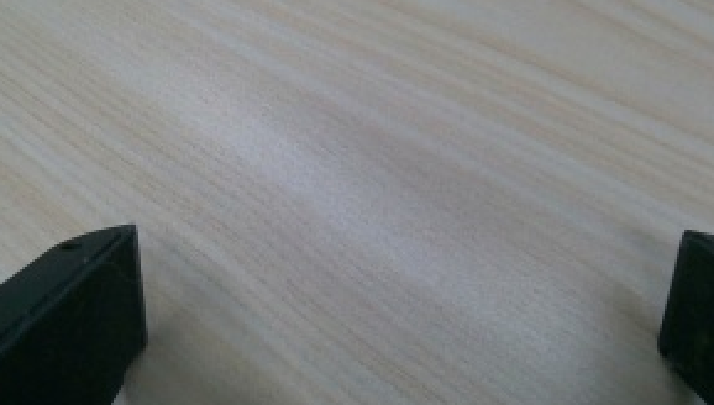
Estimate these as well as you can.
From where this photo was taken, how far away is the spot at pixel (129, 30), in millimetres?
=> 131 mm
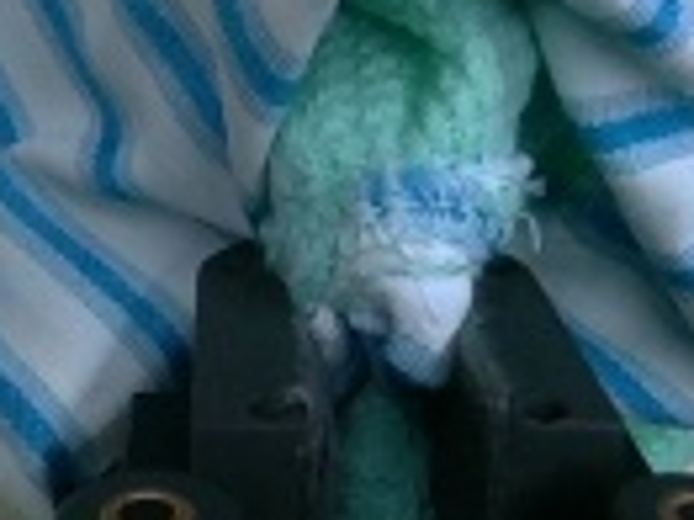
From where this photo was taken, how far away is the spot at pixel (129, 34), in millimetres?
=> 95 mm
